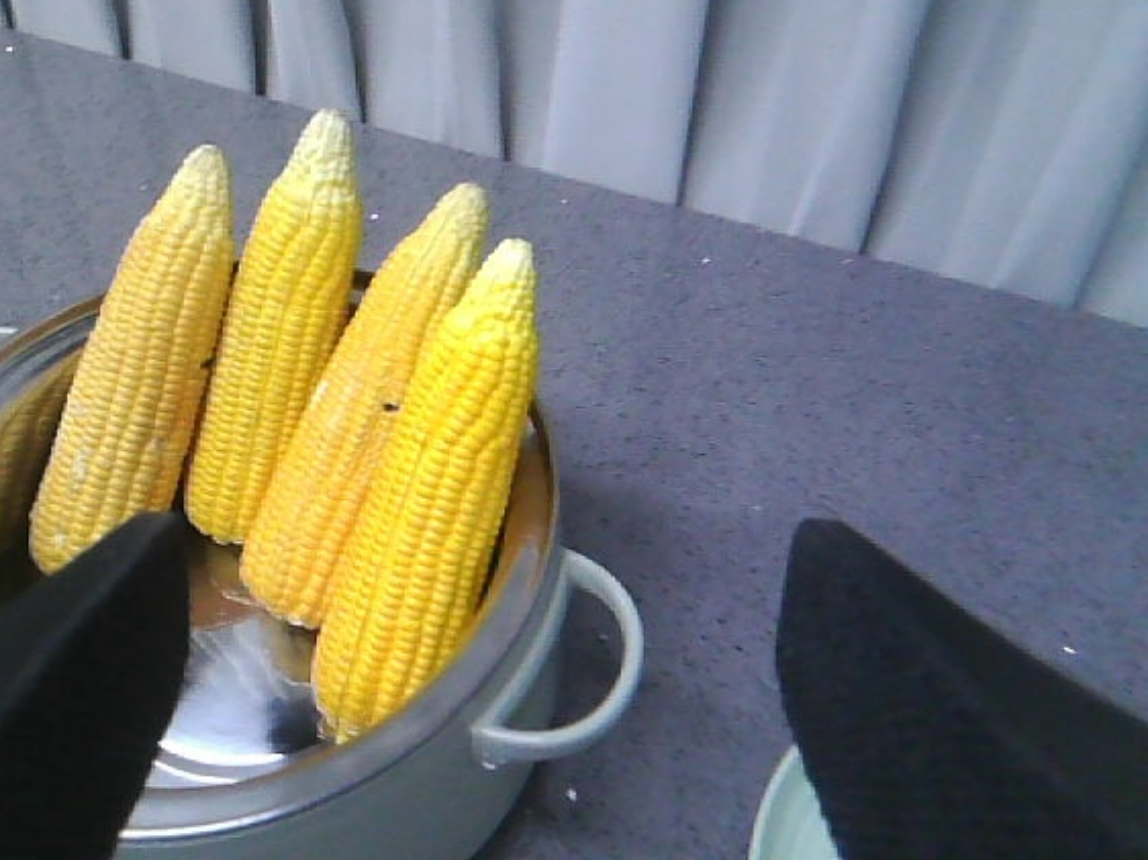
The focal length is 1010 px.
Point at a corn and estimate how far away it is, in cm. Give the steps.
Position in the image: (141, 370)
Edges: (86, 346), (205, 382)
Span in pixels = √((205 − 86)² + (382 − 346)²) = 124 px
Physical span ≈ 4.7 cm
Depth = focal length × physical span ÷ span in pixels = 1010 × 4.7 ÷ 124 = 38.3 cm
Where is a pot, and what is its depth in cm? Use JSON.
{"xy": [423, 787], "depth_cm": 30.8}
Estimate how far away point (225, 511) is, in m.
0.412
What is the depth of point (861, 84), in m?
0.599
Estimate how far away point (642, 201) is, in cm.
71.8
